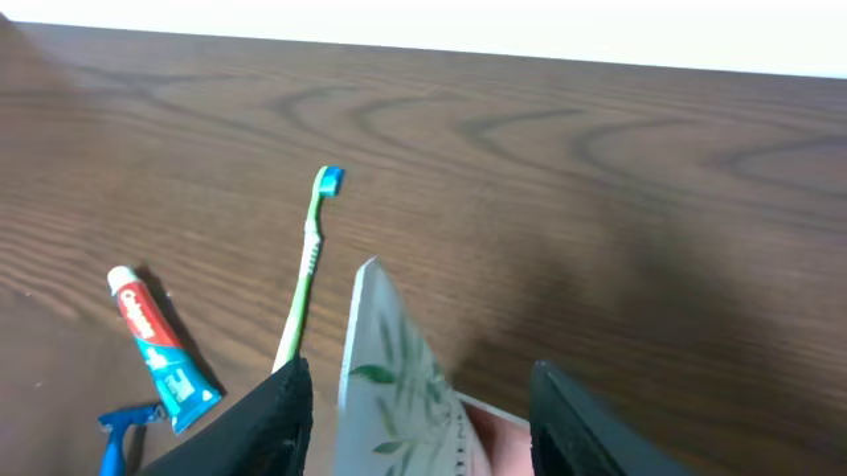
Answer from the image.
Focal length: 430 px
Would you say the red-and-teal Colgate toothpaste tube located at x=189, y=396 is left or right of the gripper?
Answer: Left, judging by the image.
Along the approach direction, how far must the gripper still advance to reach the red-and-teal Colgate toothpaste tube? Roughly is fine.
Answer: Roughly 6 in ahead of the tips.
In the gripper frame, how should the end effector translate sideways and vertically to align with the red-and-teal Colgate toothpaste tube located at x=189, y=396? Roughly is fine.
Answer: Shift 6 in left and 6 in down.
